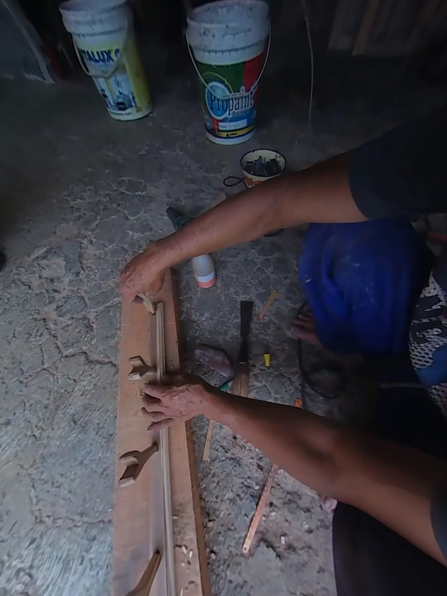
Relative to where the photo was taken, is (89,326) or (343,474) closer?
(343,474)

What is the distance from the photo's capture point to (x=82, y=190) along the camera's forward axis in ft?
2.840

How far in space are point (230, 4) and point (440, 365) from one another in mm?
1302

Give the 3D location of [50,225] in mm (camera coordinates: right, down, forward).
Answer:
(-699, -294, 785)

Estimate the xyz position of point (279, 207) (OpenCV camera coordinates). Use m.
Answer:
(0.083, -0.134, 0.289)

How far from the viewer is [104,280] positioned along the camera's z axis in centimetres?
67.0

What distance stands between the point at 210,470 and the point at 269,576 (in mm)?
198

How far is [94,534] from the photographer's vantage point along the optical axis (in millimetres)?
405

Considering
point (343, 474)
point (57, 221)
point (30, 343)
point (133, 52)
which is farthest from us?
point (133, 52)

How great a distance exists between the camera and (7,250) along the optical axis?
718 millimetres

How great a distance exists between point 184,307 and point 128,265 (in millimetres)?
266

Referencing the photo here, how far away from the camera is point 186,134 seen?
1.030 metres

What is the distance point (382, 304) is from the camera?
0.279 m

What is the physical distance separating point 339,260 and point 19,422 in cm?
80.3

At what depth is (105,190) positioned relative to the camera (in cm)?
86.5

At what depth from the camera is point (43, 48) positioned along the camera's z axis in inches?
45.51

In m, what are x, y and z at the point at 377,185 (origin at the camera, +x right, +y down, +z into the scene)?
(0.165, -0.120, 0.208)

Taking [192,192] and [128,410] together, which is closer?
[128,410]

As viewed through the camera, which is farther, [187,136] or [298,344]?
[187,136]

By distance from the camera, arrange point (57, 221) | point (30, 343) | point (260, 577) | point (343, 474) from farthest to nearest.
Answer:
point (57, 221), point (30, 343), point (260, 577), point (343, 474)

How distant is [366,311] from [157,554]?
1.734 feet

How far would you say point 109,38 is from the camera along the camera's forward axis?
818 millimetres

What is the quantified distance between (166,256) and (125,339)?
30.0cm
